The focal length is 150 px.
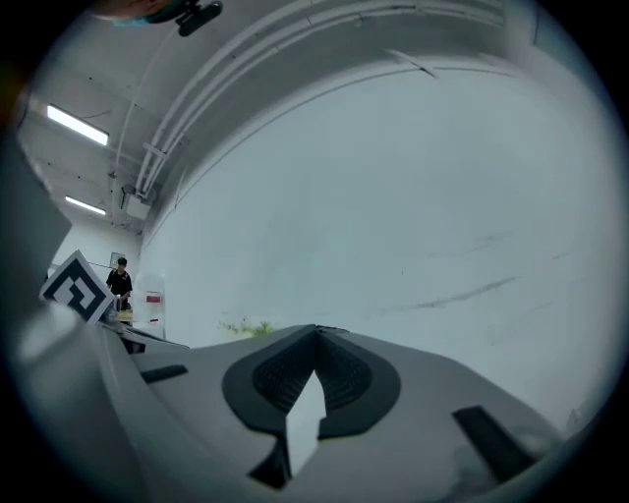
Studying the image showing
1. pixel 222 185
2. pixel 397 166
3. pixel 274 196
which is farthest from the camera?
pixel 222 185

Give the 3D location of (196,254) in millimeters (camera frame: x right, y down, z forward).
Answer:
(-782, 31, 822)

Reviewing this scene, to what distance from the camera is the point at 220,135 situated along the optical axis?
1.30 m

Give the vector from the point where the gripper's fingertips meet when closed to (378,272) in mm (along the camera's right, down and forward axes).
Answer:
(175, 6, 266)

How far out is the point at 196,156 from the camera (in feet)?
5.18

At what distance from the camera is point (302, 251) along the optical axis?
1.585 ft

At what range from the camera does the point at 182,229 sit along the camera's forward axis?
107.4cm

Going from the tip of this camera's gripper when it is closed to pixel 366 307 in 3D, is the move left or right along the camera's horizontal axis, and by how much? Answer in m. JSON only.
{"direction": "right", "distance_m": 0.140}

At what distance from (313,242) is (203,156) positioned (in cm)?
193.0

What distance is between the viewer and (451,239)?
0.31 metres

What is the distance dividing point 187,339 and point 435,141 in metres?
1.64

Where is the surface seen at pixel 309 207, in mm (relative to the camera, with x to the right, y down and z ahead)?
(-22, -150, 512)

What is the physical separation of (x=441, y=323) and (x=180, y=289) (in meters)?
1.45

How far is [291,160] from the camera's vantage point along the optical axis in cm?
61.5

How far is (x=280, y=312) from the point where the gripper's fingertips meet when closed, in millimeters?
407

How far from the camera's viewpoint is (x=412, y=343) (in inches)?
11.60

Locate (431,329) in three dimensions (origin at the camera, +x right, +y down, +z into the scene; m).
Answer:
(0.286, 0.195, 0.283)

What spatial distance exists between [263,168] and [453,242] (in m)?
0.84

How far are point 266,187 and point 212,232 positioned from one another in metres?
0.44

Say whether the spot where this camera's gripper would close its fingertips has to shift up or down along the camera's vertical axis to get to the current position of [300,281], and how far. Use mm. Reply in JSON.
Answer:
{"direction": "down", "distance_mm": 46}

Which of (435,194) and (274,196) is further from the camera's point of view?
(274,196)

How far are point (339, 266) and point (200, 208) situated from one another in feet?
3.80

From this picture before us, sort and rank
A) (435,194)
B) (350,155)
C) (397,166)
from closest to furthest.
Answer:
1. (435,194)
2. (397,166)
3. (350,155)

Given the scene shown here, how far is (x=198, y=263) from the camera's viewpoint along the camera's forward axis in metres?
0.78

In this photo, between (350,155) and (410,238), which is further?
(350,155)

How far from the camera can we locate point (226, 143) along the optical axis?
3.568 feet
